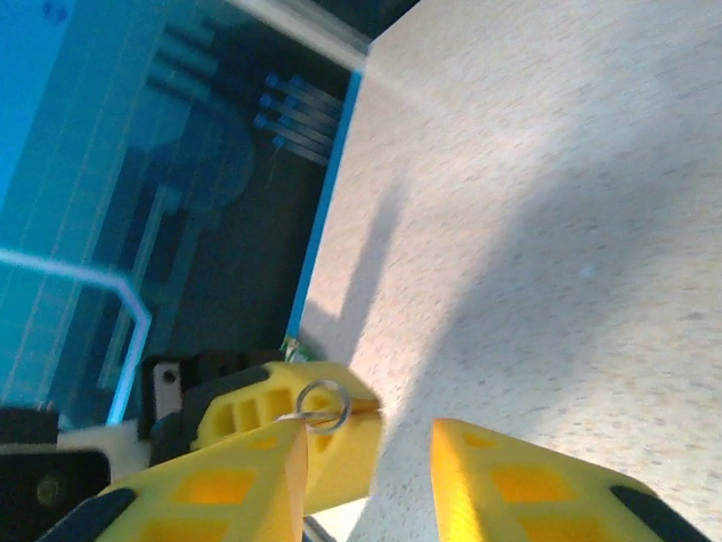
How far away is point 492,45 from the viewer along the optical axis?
0.47 m

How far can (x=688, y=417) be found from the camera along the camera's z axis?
230 mm

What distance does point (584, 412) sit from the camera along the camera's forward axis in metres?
0.28

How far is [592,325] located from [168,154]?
609mm

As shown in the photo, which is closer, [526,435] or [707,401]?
[707,401]

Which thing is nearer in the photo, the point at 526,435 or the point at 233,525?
the point at 233,525

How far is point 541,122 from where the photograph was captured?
1.240 ft

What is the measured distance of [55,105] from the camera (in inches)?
23.35

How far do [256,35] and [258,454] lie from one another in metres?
0.79

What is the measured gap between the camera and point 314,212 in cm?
77.8

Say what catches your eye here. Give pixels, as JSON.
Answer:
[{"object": "ring", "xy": [323, 405]}]

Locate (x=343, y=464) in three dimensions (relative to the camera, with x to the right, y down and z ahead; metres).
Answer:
(-0.005, 0.060, 0.137)

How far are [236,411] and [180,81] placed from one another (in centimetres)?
65.6

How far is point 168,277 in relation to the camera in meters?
0.66

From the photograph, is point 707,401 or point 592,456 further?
point 592,456

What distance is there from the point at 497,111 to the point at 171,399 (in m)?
0.39

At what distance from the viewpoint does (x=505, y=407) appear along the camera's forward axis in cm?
32.6

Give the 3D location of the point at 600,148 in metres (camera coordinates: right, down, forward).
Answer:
(0.174, -0.089, 0.322)
